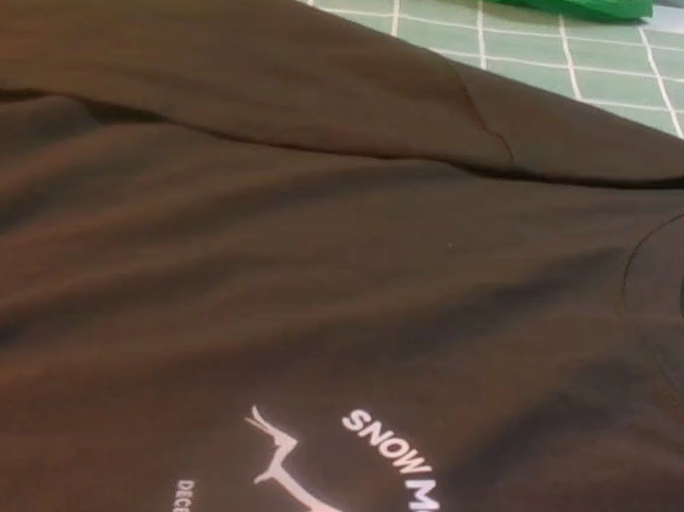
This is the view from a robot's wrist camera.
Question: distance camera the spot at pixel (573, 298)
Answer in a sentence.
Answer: From the lens, the spot at pixel (573, 298) is about 16.0 inches away.

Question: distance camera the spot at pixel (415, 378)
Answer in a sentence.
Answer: From the lens, the spot at pixel (415, 378) is about 14.5 inches away.

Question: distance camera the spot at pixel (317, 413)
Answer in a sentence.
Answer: From the lens, the spot at pixel (317, 413) is about 13.8 inches away.

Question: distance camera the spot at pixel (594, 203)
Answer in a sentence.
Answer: From the lens, the spot at pixel (594, 203) is about 18.5 inches away.

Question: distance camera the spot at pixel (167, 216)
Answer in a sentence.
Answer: From the lens, the spot at pixel (167, 216) is about 17.0 inches away.

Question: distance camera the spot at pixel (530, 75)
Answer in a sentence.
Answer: From the lens, the spot at pixel (530, 75) is about 23.0 inches away.

